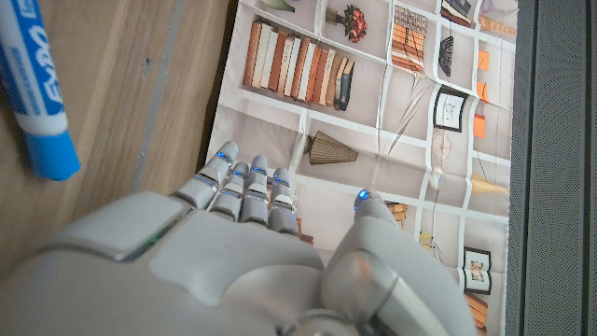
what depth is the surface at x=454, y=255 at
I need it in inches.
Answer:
22.1 inches
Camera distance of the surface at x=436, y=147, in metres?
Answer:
0.566 metres
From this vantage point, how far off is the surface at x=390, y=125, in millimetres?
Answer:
539 millimetres
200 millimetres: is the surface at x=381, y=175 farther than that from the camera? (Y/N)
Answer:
Y
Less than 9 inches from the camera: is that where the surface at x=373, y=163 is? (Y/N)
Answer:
N
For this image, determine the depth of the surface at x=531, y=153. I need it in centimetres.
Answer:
108.7 centimetres
